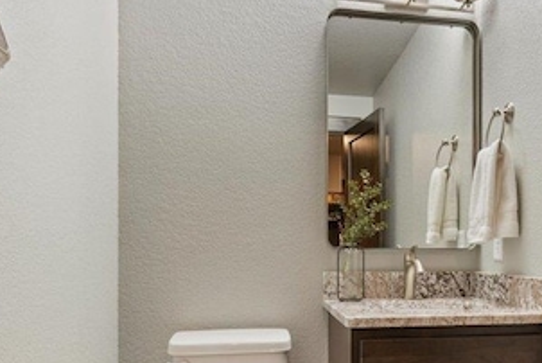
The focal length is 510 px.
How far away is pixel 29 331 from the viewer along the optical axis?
1.24 meters

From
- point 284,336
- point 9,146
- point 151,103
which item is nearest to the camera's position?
point 9,146

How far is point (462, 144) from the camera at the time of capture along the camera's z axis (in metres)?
2.12

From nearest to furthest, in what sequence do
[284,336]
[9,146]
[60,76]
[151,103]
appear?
[9,146] < [60,76] < [284,336] < [151,103]

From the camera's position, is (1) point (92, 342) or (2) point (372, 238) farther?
(2) point (372, 238)

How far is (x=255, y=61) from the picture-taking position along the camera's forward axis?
7.19ft

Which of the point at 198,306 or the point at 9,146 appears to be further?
the point at 198,306

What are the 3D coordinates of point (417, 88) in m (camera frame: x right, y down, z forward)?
(0.63, -0.39, 2.18)

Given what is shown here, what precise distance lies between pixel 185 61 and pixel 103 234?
758 mm

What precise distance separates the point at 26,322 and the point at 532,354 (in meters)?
1.41

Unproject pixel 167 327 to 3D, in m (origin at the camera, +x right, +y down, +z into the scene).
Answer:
(-0.39, 0.58, 2.04)

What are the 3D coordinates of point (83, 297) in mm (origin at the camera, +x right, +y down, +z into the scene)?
(-552, 358, 1632)

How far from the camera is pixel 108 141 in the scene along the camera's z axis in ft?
6.58

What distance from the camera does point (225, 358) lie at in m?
1.80

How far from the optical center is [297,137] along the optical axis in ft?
7.08

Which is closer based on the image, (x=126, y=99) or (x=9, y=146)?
(x=9, y=146)

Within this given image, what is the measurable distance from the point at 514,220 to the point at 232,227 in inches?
42.7

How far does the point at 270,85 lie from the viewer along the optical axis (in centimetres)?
218

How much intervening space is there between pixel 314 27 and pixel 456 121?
707mm

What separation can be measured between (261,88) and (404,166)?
669 mm

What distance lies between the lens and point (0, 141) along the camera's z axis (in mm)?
1159

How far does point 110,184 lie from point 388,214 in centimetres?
108

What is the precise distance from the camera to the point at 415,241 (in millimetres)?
2089
